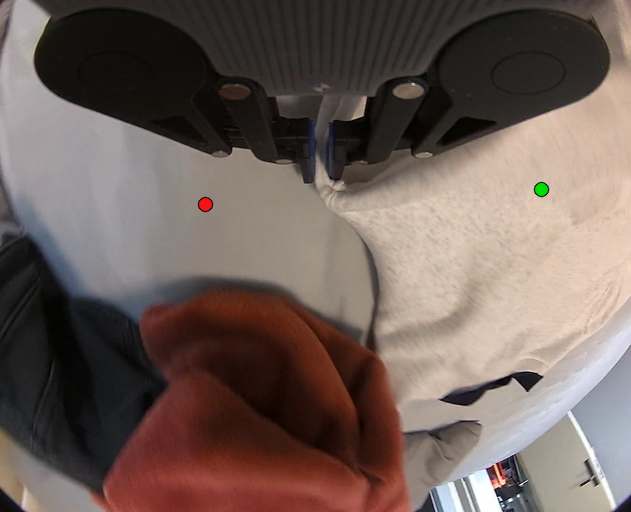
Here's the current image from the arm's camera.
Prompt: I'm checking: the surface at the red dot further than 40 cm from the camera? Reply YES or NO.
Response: NO

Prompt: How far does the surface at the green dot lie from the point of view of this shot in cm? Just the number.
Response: 15.4

